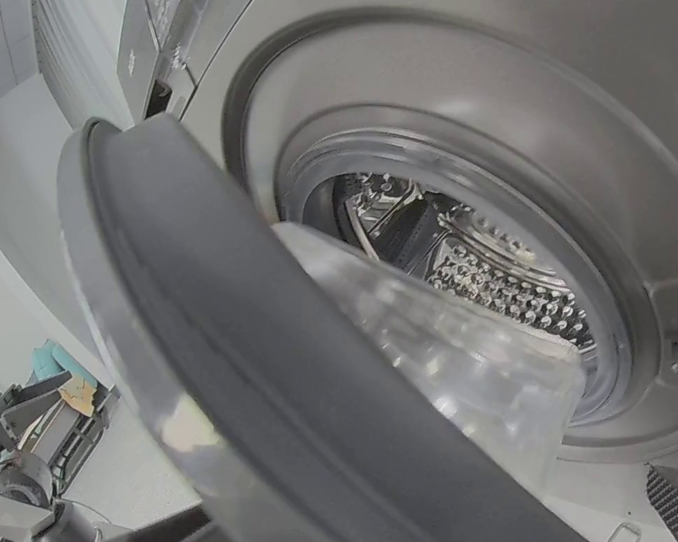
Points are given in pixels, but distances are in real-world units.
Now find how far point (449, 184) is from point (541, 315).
My estimate is 35.9 cm.

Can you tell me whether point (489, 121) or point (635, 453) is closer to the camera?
Point (489, 121) is closer.

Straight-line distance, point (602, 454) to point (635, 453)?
They're about 4.2 cm apart.

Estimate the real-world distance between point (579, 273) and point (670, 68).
Around 10.7 cm.

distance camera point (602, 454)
I'd estimate 25.1 cm.

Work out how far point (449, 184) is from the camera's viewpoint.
It's roughly 17.2 cm from the lens.

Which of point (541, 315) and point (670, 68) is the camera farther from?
Point (541, 315).

